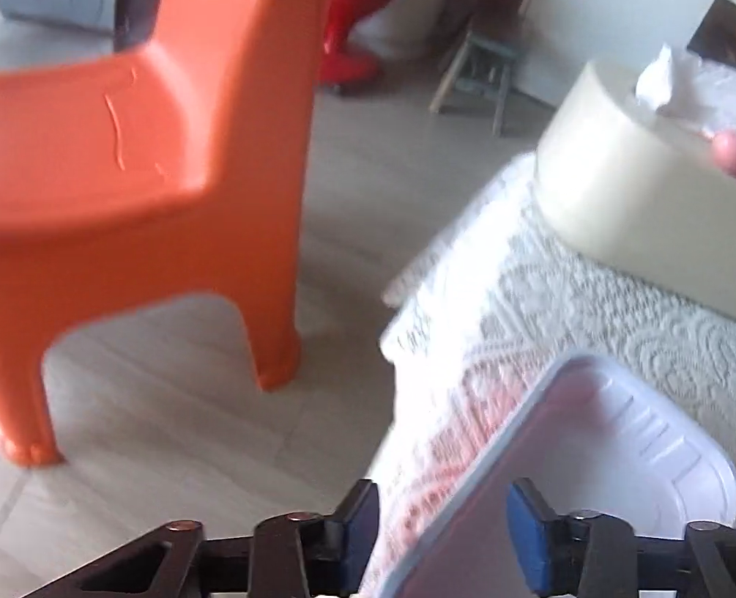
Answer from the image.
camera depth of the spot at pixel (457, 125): 49.2 in
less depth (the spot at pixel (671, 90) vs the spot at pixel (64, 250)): the spot at pixel (671, 90)
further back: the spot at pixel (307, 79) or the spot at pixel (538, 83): the spot at pixel (538, 83)
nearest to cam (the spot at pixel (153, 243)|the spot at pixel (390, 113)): the spot at pixel (153, 243)
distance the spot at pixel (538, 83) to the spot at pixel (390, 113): 21.0 in
